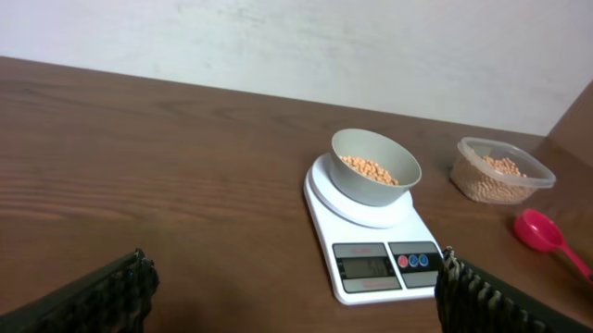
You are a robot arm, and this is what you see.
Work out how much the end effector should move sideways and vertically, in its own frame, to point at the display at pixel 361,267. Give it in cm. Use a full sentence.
Aligning the claw with the display at pixel 361,267 in the end effector's frame takes 6.6 centimeters to the right and 16.1 centimeters down.
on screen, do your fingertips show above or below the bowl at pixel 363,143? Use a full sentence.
The fingertips appear below the bowl at pixel 363,143 in the photo.
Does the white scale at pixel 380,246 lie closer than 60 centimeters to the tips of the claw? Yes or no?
yes
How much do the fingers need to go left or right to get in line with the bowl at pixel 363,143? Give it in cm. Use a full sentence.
Centering the tool tip on the bowl at pixel 363,143 calls for a sideways translation of 9.1 centimeters to the right.
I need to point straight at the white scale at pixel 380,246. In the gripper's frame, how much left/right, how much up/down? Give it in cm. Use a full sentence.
Aligning the claw with the white scale at pixel 380,246 in the gripper's frame takes 9.3 centimeters to the right and 15.9 centimeters down.
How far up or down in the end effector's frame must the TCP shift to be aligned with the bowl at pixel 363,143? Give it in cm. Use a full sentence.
For the arm to point straight at the bowl at pixel 363,143, its up/down shift in the gripper's own frame is 8.6 centimeters down.
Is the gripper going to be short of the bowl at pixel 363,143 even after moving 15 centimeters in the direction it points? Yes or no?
yes
